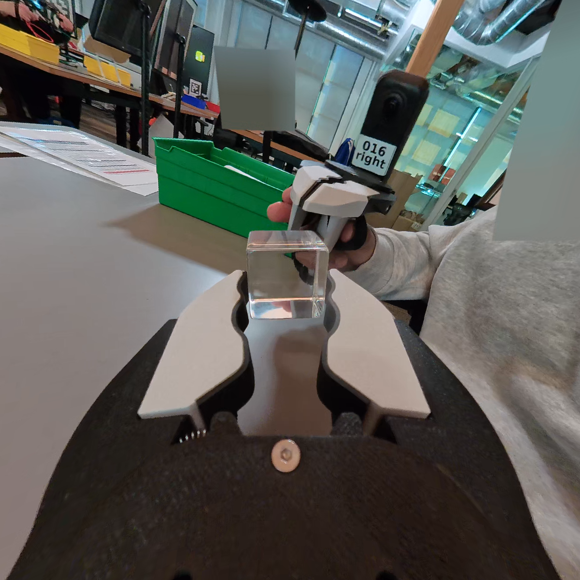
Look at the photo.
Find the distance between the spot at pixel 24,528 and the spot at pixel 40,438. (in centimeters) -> 4.0 cm
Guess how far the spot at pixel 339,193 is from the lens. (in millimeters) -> 163 mm
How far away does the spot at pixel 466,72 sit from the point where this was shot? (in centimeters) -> 405.9 cm
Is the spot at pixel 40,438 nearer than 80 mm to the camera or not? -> no
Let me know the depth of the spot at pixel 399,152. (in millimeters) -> 235 mm
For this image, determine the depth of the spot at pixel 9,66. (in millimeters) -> 1558 mm
